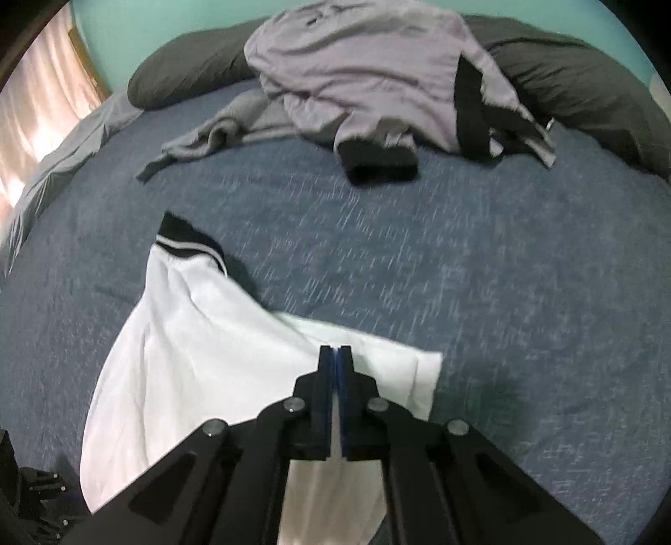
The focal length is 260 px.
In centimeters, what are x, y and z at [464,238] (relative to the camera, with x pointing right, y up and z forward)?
(10.3, 4.0, 18.5)

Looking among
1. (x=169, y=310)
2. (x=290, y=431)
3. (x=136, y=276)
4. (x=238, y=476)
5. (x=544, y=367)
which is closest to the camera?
(x=238, y=476)

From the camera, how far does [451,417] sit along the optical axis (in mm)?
125

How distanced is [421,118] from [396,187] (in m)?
0.10

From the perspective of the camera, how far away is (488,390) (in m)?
0.13

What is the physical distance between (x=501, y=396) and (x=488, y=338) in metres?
0.04

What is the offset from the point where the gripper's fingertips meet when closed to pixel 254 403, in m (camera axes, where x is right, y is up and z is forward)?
(-0.046, -0.028, 0.000)

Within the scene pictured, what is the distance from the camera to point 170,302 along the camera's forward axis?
0.16 m

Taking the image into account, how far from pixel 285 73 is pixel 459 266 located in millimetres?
361

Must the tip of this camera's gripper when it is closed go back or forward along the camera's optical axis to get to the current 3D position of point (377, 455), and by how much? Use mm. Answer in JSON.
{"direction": "back", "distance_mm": 63}

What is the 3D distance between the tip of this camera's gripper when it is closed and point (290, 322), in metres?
0.05

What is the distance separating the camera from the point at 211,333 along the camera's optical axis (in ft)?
0.49

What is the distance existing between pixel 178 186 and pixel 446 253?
309mm

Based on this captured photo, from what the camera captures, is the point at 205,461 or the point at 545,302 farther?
the point at 545,302

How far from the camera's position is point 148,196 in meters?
0.26

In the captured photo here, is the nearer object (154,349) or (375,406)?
(375,406)

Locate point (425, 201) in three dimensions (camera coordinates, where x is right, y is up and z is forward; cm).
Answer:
(7.9, 7.7, 20.8)

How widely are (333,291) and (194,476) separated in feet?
0.47

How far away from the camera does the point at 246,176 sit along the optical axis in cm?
25.2

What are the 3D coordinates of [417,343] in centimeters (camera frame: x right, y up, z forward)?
(5.1, -3.4, 15.2)

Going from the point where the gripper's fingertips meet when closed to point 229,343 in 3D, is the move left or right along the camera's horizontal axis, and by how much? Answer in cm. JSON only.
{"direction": "left", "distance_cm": 6.6}

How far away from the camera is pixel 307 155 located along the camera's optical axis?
26.0cm

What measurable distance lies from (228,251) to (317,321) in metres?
0.10

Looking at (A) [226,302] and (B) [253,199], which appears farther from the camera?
(B) [253,199]

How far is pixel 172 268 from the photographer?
0.17 meters

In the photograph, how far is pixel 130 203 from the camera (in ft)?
0.88

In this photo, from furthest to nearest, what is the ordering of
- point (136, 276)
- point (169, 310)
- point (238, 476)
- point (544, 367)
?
point (136, 276), point (169, 310), point (544, 367), point (238, 476)
